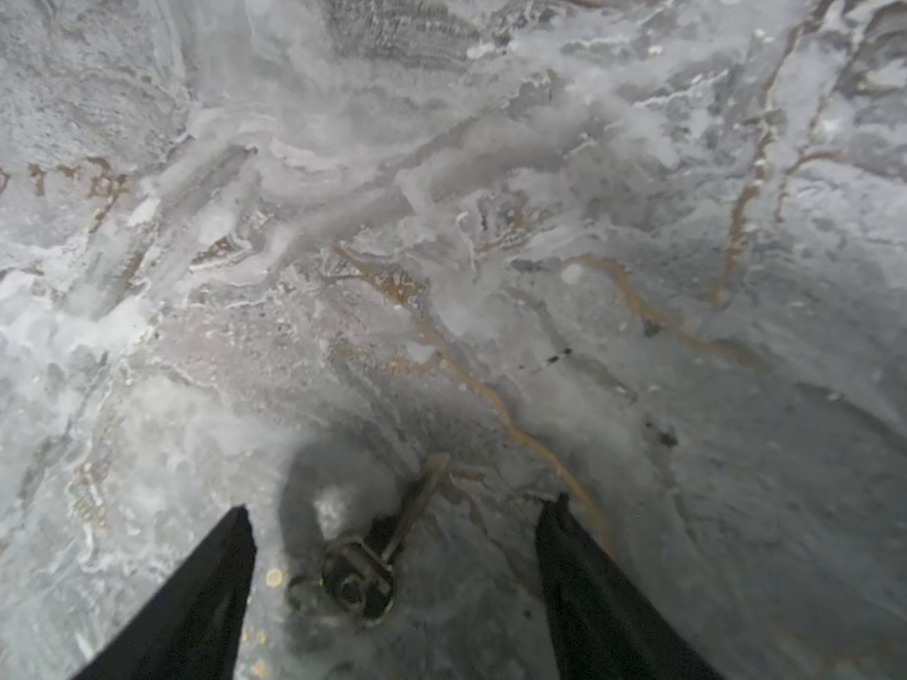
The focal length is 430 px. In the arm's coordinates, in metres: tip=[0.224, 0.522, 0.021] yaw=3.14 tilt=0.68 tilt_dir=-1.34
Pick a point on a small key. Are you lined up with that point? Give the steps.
Small key: at (360, 578)
Spot straight below the gripper: (399, 517)
Offset right in the picture ~ -0.010 m
Offset up in the picture ~ -0.013 m
Picture right, in the arm's axes = (cos(yaw), sin(yaw)) = (cos(3.14), sin(3.14)) = (-1.000, 0.002)
Picture up, in the arm's axes = (-sin(yaw), cos(yaw)) = (-0.002, -1.000)
Move = offset right * picture right + offset up * picture up = -0.010 * (-1.000, 0.002) + (-0.013) * (-0.002, -1.000) = (0.010, 0.013) m
Goal = tip + move = (0.224, 0.522) + (0.010, 0.013) = (0.234, 0.535) m
Distance to move = sqrt(0.010**2 + 0.013**2) = 0.016 m
Lined up (within 0.02 m)? 0.016 < 0.02, so yes
